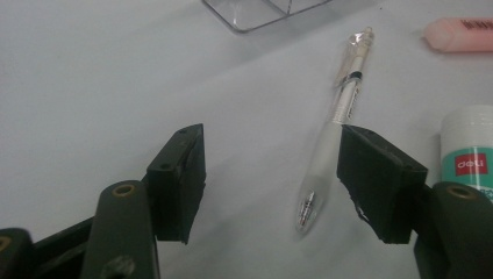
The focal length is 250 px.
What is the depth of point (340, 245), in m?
0.101
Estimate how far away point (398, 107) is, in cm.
14.4
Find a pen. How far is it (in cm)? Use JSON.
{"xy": [319, 177], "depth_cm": 11.8}
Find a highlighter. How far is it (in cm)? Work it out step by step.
Position in the image: (454, 34)
Edges: (458, 18), (458, 51)
Apparent size = 51 - 18 = 33 px
Physical size ≈ 2.3 cm
Depth = focal length · physical size / apparent size = 250 · 2.3 / 33 = 17.4 cm
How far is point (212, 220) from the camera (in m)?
0.105
